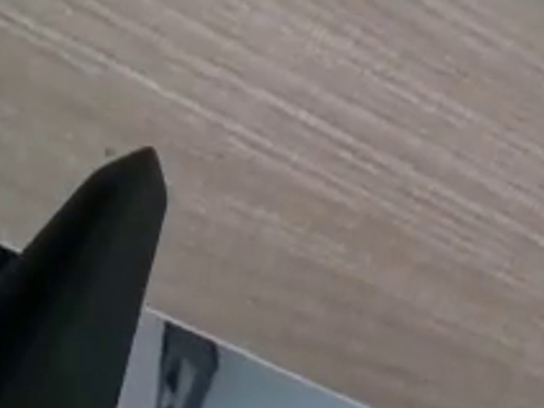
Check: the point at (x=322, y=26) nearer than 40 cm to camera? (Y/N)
Y
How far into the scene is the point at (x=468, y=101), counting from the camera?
27.3 cm
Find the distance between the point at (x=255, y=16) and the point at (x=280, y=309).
9.6 cm
